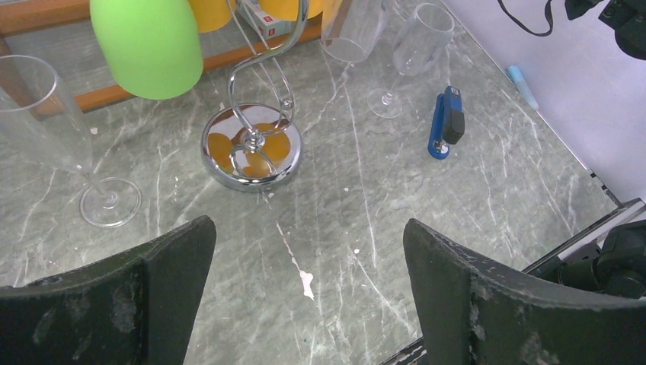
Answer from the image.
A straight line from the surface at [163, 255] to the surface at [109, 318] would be 2.7 centimetres long.
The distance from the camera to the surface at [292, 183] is 47.7 centimetres.
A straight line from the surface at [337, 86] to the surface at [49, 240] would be 46.9 centimetres long.
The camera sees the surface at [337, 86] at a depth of 58.7 centimetres.
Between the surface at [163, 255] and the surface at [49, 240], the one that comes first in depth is the surface at [163, 255].
